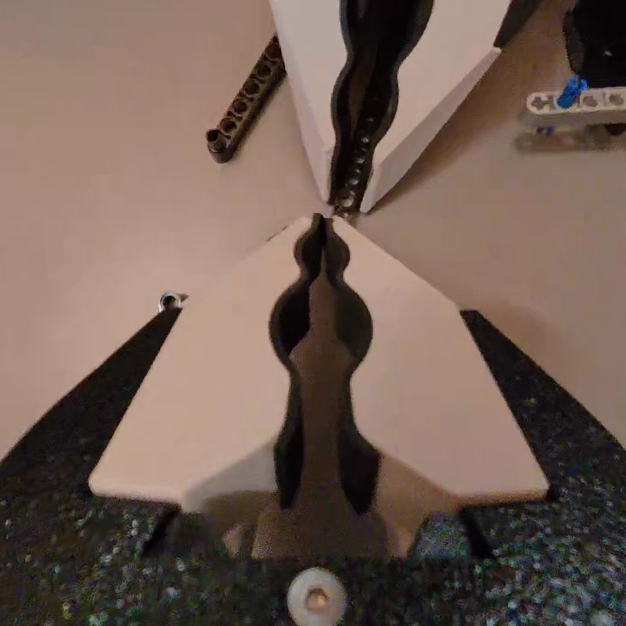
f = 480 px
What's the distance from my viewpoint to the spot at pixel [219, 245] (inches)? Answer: Around 7 in.
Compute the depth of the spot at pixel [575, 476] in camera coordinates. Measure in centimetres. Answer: Its depth is about 7 cm.
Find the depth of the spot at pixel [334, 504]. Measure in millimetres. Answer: I'd estimate 163 mm.
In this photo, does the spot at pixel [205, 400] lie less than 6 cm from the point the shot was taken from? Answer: No
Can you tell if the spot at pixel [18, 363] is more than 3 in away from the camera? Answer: Yes
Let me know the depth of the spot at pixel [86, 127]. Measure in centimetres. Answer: It's about 17 cm away.
